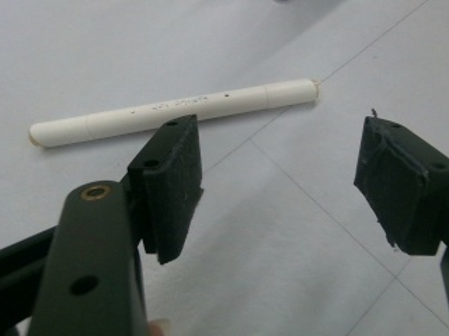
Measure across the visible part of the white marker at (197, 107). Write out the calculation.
True size ≈ 14.5 cm
Edge pixels: (29, 137), (317, 87)
Apparent size = √((317 − 29)² + (137 − 87)²) = 292 px
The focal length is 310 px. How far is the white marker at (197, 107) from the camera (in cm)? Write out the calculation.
Depth = focal length × true size ÷ apparent size = 310 × 14.5 ÷ 292 = 15.4 cm
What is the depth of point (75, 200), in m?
0.073
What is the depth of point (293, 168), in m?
0.149
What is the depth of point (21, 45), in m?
0.187
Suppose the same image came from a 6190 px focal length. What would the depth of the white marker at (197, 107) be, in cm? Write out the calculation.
Depth = focal length × true size ÷ apparent size = 6190 × 14.5 ÷ 292 = 307.4 cm
